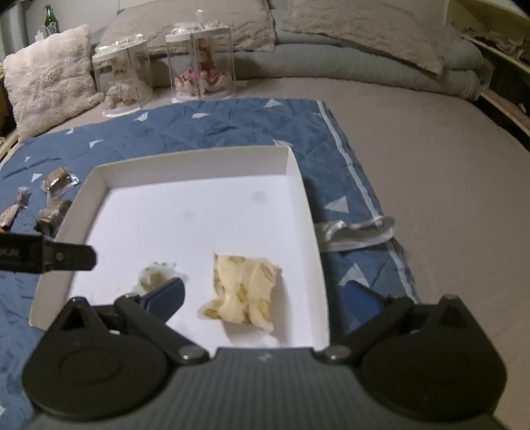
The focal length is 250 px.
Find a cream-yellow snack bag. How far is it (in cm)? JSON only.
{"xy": [243, 291], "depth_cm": 22.4}
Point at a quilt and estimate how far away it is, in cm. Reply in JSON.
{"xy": [231, 132], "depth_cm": 46.4}
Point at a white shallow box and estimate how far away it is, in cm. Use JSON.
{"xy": [298, 185], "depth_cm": 29.8}
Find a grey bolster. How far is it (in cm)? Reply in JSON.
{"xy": [364, 63], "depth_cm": 72.9}
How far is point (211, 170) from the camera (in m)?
0.360
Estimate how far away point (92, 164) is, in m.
0.412
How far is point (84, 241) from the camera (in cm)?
29.0
